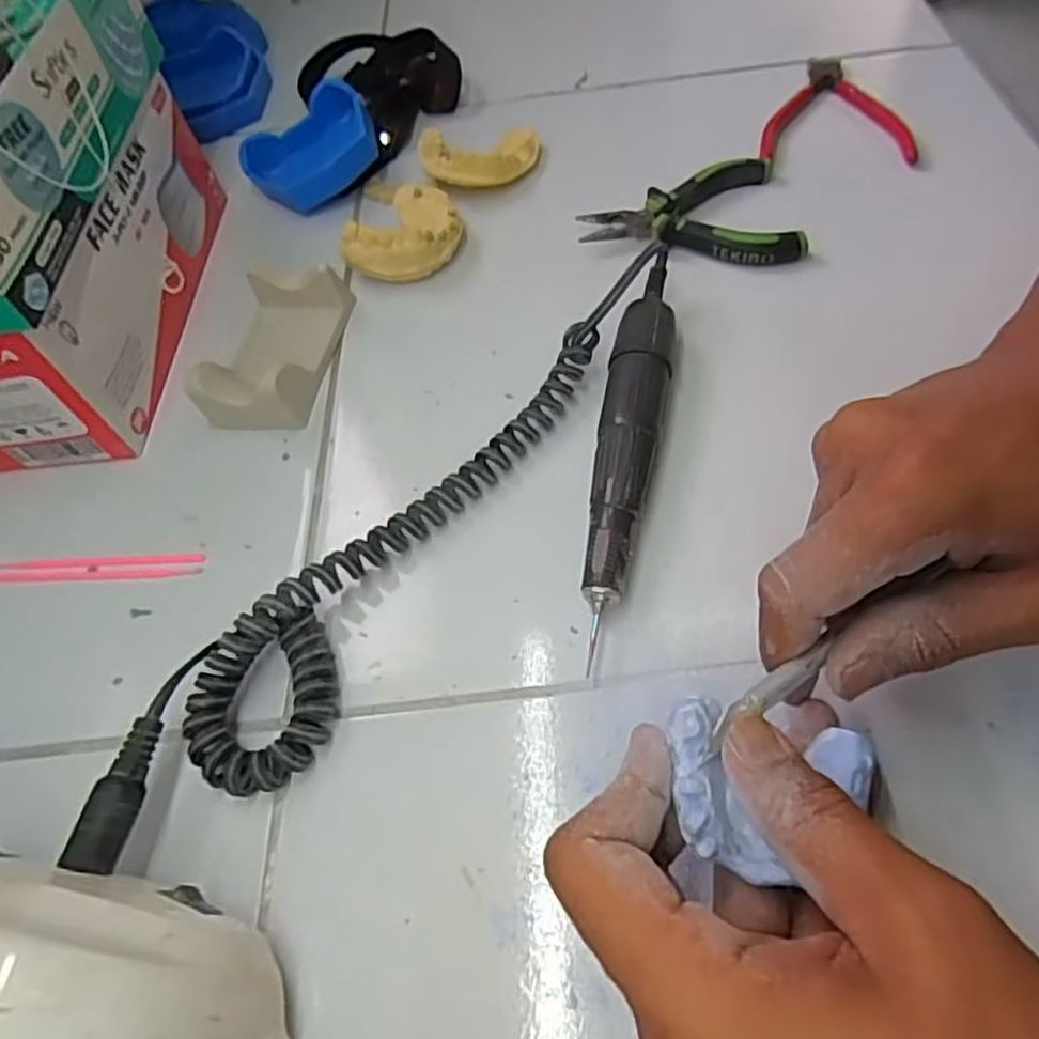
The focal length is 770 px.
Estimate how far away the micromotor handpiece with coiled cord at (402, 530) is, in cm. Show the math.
Edges: (657, 244), (61, 867)
Physical size across the view ≈ 33.4 cm
Size in the image = sqrt((657 - 61)^2 + (867 - 244)^2) = 862 px
Distance from the camera = focal length * physical size / size in the image = 770 * 33.4 / 862 = 29.8 cm
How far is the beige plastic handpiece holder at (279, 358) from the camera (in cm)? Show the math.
Edges: (323, 266), (255, 431)
Physical size across the view ≈ 8.7 cm
Size in the image = sqrt((323 - 255)^2 + (431 - 266)^2) = 178 px
Distance from the camera = focal length * physical size / size in the image = 770 * 8.7 / 178 = 37.6 cm
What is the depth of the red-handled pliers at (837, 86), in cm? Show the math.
Edges: (759, 145), (918, 145)
Physical size across the view ≈ 9.9 cm
Size in the image = 918 - 759 = 159 px
Distance from the camera = focal length * physical size / size in the image = 770 * 9.9 / 159 = 47.9 cm
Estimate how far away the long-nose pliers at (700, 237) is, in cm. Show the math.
Edges: (581, 238), (806, 238)
Physical size across the view ≈ 12.5 cm
Size in the image = 806 - 581 = 225 px
Distance from the camera = focal length * physical size / size in the image = 770 * 12.5 / 225 = 42.8 cm
